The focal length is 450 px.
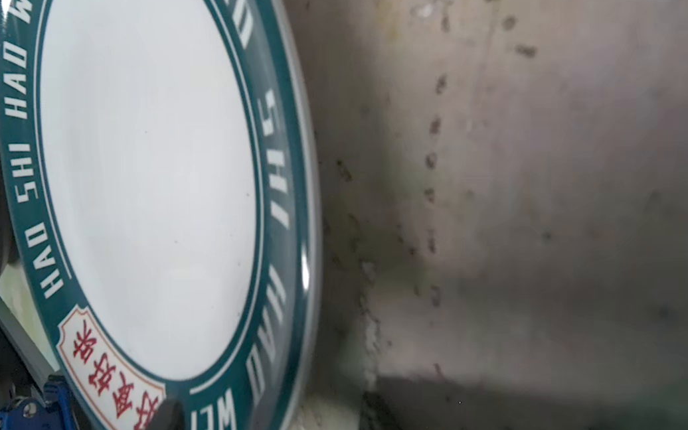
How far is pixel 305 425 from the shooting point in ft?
0.385

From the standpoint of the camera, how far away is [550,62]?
0.069m

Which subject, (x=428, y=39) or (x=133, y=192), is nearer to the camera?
(x=428, y=39)

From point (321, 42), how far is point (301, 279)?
45 millimetres

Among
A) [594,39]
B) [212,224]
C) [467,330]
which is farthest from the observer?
[212,224]

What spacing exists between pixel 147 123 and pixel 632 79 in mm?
112

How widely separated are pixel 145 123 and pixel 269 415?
8.2 centimetres

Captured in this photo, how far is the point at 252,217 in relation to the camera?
0.335 feet

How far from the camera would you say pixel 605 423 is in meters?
0.076

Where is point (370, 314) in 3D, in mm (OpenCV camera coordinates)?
(4, 19, 97)

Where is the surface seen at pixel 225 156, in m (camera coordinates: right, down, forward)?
(-0.029, -0.013, 0.104)

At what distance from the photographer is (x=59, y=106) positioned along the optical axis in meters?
0.157

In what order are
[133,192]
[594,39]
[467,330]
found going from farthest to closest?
[133,192], [467,330], [594,39]

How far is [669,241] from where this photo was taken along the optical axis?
0.066 m

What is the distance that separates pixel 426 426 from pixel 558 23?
7.0cm

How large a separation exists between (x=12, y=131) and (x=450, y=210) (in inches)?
7.45

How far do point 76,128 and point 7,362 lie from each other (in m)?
0.214

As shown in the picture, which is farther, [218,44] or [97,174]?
[97,174]

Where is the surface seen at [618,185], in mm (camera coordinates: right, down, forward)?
(36, -4, 68)

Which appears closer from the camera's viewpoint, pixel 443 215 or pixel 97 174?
pixel 443 215

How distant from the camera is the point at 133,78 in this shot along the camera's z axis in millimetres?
122

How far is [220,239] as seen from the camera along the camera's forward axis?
0.370 feet

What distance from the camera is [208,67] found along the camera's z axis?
101mm
